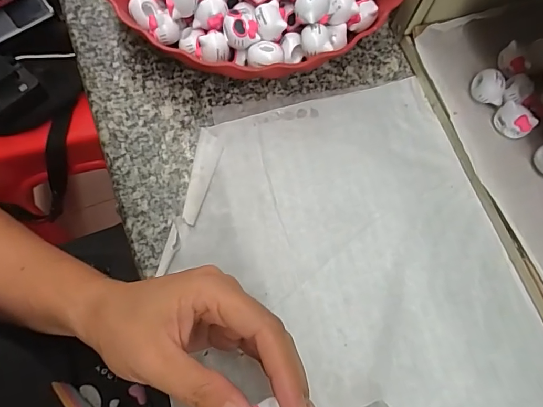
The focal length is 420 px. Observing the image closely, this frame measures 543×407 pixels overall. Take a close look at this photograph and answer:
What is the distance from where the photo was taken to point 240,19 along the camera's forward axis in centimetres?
27.7

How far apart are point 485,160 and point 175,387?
25.1cm

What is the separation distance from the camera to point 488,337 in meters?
0.272

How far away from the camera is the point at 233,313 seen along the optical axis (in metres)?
0.181

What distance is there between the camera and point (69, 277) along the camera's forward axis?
0.229 m

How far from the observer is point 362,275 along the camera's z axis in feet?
0.915

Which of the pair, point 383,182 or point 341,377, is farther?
point 383,182

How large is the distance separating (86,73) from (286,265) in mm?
216

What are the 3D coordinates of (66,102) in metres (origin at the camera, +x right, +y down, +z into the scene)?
(-0.286, -0.142, 0.583)

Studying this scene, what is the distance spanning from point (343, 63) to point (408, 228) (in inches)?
5.62

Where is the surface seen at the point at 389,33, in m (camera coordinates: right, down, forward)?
(0.098, -0.142, 0.347)

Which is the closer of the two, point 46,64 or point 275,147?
point 275,147

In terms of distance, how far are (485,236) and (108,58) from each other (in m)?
0.313

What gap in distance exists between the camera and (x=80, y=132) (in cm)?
58.9

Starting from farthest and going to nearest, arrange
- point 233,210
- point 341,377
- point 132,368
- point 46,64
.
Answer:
1. point 46,64
2. point 233,210
3. point 341,377
4. point 132,368

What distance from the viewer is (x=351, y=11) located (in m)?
0.297

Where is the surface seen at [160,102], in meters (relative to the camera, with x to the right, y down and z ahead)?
(-0.085, -0.078, 0.319)

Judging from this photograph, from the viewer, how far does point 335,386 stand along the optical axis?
0.257m

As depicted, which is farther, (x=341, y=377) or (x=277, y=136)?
(x=277, y=136)

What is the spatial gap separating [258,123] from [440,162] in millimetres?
139

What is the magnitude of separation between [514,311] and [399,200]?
10.3 cm

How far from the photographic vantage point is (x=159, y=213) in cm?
29.1

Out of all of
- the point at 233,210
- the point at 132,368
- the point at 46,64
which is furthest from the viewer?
the point at 46,64
